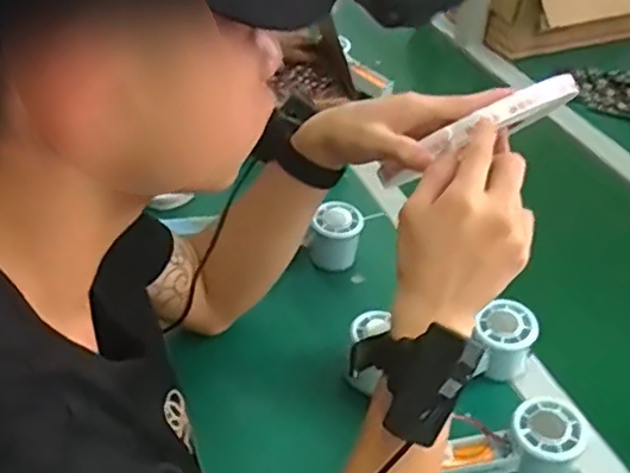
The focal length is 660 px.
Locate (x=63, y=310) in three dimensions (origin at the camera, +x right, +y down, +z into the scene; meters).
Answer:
(-0.133, 0.039, 0.350)

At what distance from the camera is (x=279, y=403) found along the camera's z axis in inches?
24.67

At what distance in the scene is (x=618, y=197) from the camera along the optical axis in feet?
2.686

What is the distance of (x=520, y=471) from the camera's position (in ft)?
1.800

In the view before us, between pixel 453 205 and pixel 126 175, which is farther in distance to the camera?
pixel 453 205

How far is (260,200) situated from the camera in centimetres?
58.7

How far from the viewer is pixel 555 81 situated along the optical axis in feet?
1.604

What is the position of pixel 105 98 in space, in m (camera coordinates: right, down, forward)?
(-0.081, -0.053, 0.255)

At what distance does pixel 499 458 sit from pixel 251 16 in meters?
0.423

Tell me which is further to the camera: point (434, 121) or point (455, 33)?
point (455, 33)

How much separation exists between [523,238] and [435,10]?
0.615ft

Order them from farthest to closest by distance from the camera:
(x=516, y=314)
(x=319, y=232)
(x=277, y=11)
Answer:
(x=319, y=232) > (x=516, y=314) > (x=277, y=11)

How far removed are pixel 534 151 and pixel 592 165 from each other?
0.073 metres

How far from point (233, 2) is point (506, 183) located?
0.770ft

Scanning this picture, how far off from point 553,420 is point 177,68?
0.425 meters

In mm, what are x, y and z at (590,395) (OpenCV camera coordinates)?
(333, 192, 800)

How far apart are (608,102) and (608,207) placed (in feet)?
1.018

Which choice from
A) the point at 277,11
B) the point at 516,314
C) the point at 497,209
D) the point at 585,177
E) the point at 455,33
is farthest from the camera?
the point at 455,33

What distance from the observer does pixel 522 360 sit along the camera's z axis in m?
0.633

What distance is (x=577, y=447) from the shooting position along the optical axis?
1.704 feet

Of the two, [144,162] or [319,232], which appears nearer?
[144,162]

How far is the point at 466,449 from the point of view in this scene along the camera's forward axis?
540 millimetres

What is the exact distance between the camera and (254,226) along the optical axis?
0.591 meters
